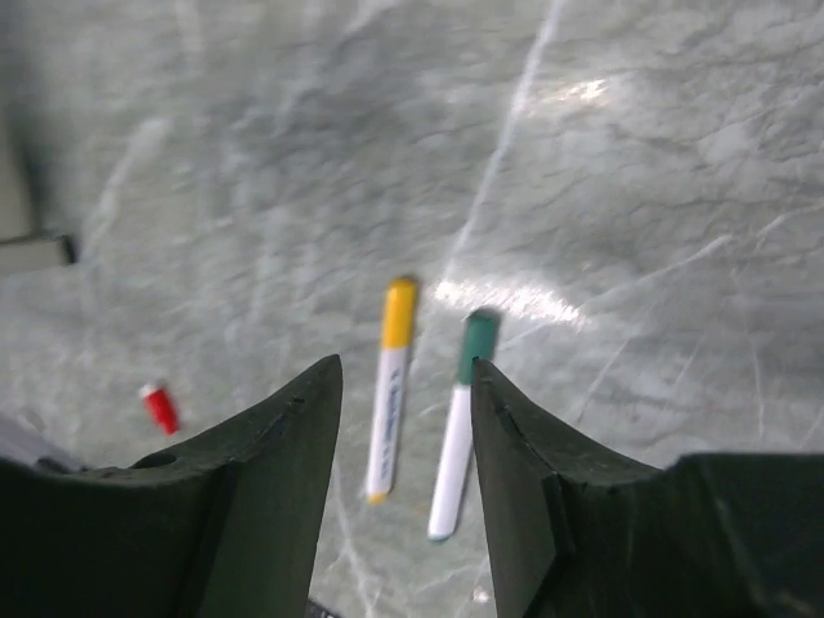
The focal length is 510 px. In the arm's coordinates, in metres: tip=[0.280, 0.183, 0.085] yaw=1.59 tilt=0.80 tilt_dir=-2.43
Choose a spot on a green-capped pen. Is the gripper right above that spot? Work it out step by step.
Green-capped pen: pixel (482, 322)
Spot straight below the gripper: (509, 309)
Error right in the picture: about -0.010 m
Error up in the picture: about -0.006 m
Picture right, in the arm's axes = (cos(yaw), sin(yaw)) = (cos(1.59), sin(1.59)) = (-0.019, 1.000)
Picture up, in the arm's axes = (-sin(yaw), cos(yaw)) = (-1.000, -0.019)
Move = error right * picture right + error up * picture up = -0.010 * (-0.019, 1.000) + (-0.006) * (-1.000, -0.019) = (0.006, -0.010) m
New position = tip + move = (0.280, 0.183) + (0.006, -0.010) = (0.286, 0.173) m
Length of the move = sqrt(0.006^2 + (-0.010)^2) = 0.012 m
Lined up (within 0.02 m)? 0.012 < 0.02, so yes
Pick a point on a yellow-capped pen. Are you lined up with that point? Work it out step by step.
Yellow-capped pen: pixel (402, 292)
Spot straight below the gripper: (509, 309)
Error right in the picture: about -0.047 m
Error up in the picture: about 0.002 m
Picture right, in the arm's axes = (cos(yaw), sin(yaw)) = (cos(1.59), sin(1.59)) = (-0.019, 1.000)
Picture up, in the arm's axes = (-sin(yaw), cos(yaw)) = (-1.000, -0.019)
Move = error right * picture right + error up * picture up = -0.047 * (-0.019, 1.000) + 0.002 * (-1.000, -0.019) = (-0.001, -0.047) m
New position = tip + move = (0.280, 0.183) + (-0.001, -0.047) = (0.279, 0.136) m
Length of the move = sqrt((-0.001)^2 + (-0.047)^2) = 0.047 m
Lined up (within 0.02 m)? 0.047 >= 0.02, so no
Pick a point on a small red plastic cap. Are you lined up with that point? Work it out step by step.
Small red plastic cap: pixel (156, 398)
Spot straight below the gripper: (509, 309)
Error right in the picture: about -0.264 m
Error up in the picture: about -0.109 m
Picture right, in the arm's axes = (cos(yaw), sin(yaw)) = (cos(1.59), sin(1.59)) = (-0.019, 1.000)
Picture up, in the arm's axes = (-sin(yaw), cos(yaw)) = (-1.000, -0.019)
Move = error right * picture right + error up * picture up = -0.264 * (-0.019, 1.000) + (-0.109) * (-1.000, -0.019) = (0.114, -0.262) m
New position = tip + move = (0.280, 0.183) + (0.114, -0.262) = (0.394, -0.079) m
Length of the move = sqrt(0.114^2 + (-0.262)^2) = 0.286 m
Lined up (within 0.02 m)? 0.286 >= 0.02, so no
